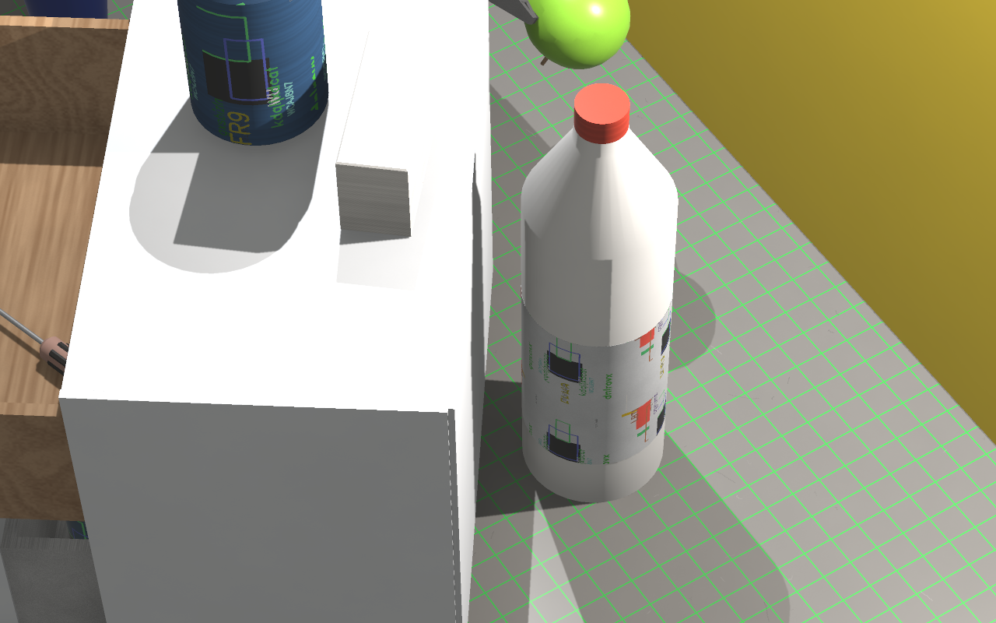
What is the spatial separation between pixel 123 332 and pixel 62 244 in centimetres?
21.6

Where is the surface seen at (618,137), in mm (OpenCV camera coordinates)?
(65, -94, 1550)

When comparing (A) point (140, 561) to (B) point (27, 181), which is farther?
(B) point (27, 181)

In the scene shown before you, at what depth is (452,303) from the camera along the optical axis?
60.15 inches

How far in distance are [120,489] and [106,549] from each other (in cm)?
6.0

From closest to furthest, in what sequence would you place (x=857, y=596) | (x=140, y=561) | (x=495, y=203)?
(x=140, y=561) < (x=857, y=596) < (x=495, y=203)

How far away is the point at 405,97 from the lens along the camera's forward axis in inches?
60.88

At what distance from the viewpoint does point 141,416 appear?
1.499 m

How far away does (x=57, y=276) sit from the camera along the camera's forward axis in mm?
1703

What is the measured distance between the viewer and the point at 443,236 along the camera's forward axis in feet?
5.109

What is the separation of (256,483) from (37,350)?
0.654 ft

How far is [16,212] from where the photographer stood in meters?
1.735

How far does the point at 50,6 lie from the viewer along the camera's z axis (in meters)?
1.944

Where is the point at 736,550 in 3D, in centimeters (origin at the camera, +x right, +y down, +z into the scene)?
(14.4, 14.5, 173.9)

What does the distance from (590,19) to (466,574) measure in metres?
0.332

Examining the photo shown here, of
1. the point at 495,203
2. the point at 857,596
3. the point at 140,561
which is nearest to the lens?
the point at 140,561

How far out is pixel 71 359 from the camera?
1507 millimetres

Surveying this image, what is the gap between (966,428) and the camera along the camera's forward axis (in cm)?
179.4

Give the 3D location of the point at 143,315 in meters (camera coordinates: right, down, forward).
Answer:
(-0.188, 0.002, 1.525)

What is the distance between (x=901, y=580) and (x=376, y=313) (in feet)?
1.311

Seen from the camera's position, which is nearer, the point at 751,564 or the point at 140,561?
the point at 140,561

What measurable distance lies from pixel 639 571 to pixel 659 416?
0.310 feet

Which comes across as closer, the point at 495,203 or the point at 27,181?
the point at 27,181
